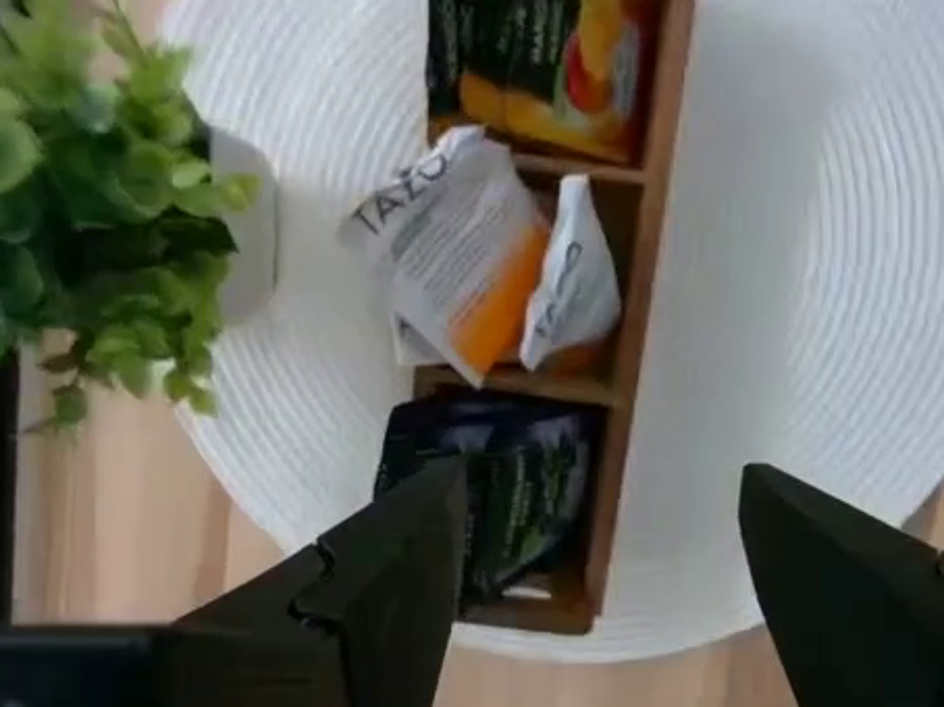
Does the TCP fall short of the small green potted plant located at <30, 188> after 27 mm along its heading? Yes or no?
yes

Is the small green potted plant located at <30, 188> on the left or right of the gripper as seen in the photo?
The answer is left.

